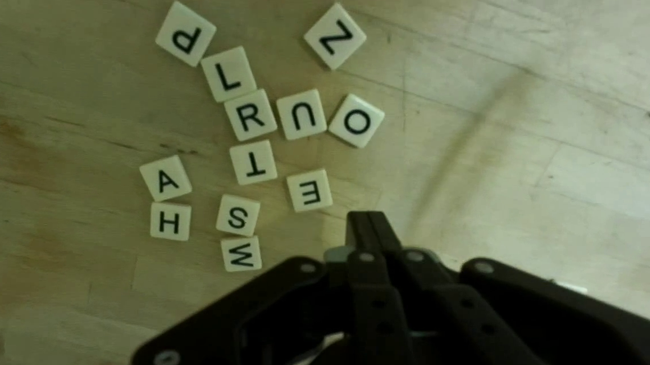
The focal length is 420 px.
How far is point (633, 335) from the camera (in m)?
0.093
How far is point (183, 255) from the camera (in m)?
0.217
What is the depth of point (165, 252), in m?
0.216
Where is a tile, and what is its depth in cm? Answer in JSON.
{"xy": [334, 37], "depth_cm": 16.8}
